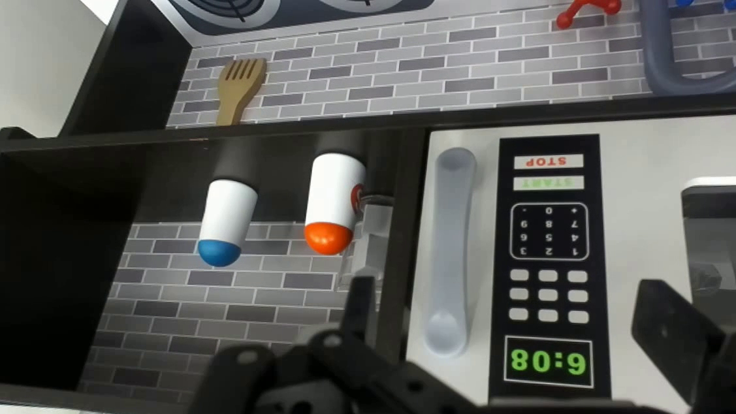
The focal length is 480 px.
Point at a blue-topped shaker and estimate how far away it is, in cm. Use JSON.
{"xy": [228, 215], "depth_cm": 32.9}
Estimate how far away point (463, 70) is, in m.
0.414
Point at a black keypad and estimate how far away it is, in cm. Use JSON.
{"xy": [548, 262], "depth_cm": 21.7}
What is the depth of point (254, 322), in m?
0.376
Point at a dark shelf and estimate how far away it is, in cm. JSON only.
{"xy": [277, 176], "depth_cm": 32.4}
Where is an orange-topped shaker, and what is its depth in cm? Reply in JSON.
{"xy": [334, 196], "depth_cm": 27.9}
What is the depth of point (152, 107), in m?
0.466
